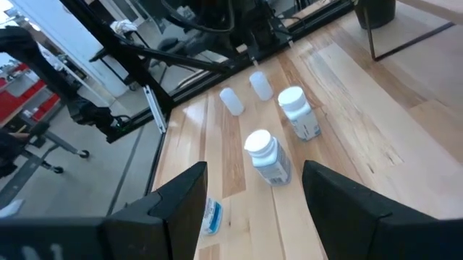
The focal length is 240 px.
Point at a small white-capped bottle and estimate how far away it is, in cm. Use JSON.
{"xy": [270, 159], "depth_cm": 32.7}
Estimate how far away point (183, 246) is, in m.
0.072
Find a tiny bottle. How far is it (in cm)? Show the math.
Position in the image: (259, 82)
Opposite edges: (254, 73), (268, 99)
Apparent size = √((268 − 254)² + (99 − 73)²) = 30 px
True size ≈ 6.7 cm
Depth = focal length × true size / apparent size = 240 × 6.7 / 30 = 53.6 cm
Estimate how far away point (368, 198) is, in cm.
6.8
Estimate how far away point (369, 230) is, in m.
0.061
